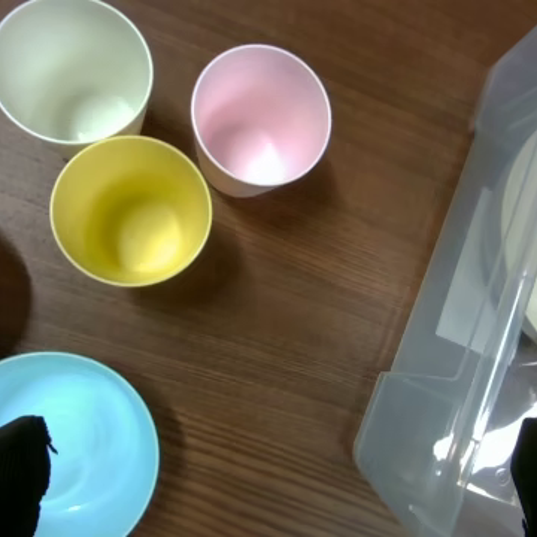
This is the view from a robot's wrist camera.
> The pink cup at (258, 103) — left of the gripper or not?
yep
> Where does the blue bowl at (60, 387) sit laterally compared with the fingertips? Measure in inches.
left 5.5 inches
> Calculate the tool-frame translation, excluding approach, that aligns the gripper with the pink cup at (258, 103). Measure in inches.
left 0.7 inches and up 1.2 inches
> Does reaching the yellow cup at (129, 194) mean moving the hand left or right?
left
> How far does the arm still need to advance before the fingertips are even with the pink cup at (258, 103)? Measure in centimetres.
25.8 centimetres
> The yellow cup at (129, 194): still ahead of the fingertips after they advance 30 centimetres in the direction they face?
nope
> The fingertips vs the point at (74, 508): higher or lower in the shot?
higher
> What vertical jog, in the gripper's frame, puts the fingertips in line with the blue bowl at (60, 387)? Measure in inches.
down 4.9 inches
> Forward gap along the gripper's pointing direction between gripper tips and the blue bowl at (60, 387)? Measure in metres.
0.166 metres
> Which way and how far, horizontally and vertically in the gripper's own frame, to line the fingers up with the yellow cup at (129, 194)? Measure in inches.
left 3.9 inches and down 0.8 inches
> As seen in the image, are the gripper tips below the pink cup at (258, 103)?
yep
